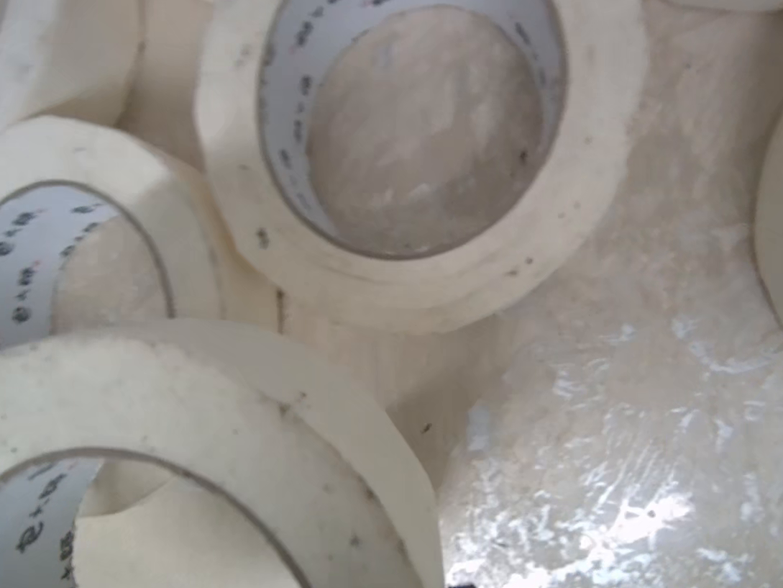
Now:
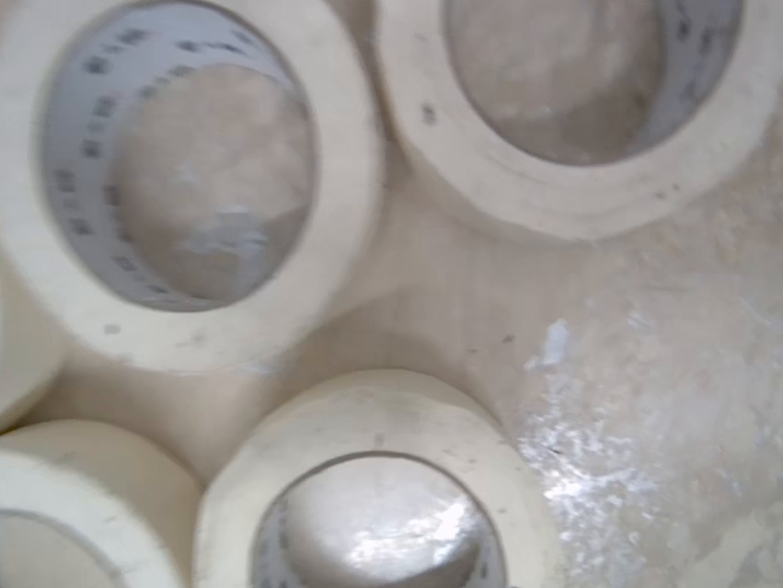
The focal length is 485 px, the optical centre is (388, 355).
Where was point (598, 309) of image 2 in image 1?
[518, 384]
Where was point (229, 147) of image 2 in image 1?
[140, 286]
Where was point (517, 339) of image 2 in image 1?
[436, 427]
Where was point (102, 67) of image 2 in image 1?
[5, 249]
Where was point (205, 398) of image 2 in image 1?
[151, 521]
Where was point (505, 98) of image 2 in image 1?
[380, 186]
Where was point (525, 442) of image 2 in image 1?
[464, 538]
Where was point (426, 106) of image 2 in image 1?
[259, 230]
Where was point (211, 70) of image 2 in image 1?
[117, 220]
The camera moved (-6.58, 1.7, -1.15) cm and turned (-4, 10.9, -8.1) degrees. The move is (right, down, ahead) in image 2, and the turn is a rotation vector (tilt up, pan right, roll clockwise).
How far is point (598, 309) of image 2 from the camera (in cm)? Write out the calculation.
Match in image 1: (518, 384)
Lens distortion: small
Corrected for the turn = (518, 384) rotated by (4, -10.9, 8.1) degrees = (420, 361)
Shift in x = 420 - 598 = -178 px
Pixels from centre = 420 - 388 = 32 px
Depth = (focal length * move right - pixels from centre * move ahead) / shift = (485 * (-6.58) - 32 * (-1.15)) / (-178) = (-3191.3 - (-36.8)) / (-178) = -3154.5 / (-178) = 17.7 cm
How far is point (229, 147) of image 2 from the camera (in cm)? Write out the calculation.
Match in image 1: (140, 286)
Lens distortion: small, but non-square pixels can throw off triangulation
Depth ~ 17.4 cm
